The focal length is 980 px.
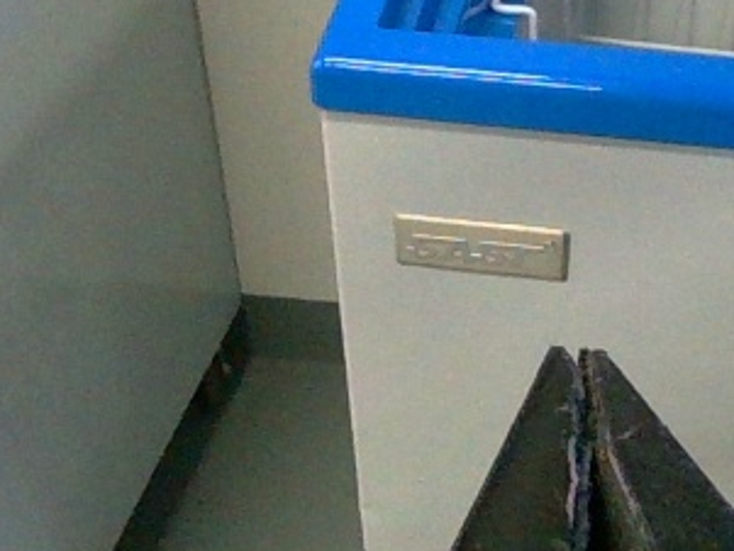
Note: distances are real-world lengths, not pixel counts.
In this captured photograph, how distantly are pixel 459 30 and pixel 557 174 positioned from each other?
0.316ft

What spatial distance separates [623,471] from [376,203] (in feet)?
1.05

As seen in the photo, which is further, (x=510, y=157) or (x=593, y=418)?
(x=510, y=157)

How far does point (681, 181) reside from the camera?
348mm

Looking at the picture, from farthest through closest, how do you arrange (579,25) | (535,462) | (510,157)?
1. (579,25)
2. (510,157)
3. (535,462)

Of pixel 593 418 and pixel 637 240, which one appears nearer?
pixel 593 418

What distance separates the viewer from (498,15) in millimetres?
445

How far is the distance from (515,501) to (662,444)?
0.60 inches

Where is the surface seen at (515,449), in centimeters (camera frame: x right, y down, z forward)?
(1.3, 1.5, 8.2)

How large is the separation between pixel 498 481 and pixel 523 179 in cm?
29.8

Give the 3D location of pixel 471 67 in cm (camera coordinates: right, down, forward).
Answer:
(3.8, -7.6, 34.9)

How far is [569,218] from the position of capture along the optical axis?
1.222 feet

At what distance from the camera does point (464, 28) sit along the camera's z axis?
0.43 metres

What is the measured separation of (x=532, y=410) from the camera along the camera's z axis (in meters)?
0.09

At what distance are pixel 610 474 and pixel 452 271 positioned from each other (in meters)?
0.33

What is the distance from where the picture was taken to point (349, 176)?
0.39 m

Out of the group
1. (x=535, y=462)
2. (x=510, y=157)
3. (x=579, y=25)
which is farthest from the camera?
(x=579, y=25)

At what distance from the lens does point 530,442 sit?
3.27 inches

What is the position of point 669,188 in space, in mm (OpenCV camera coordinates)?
(113, -32, 352)

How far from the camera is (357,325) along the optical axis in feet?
1.45

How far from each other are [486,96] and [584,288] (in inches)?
3.68

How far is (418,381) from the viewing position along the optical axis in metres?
0.45
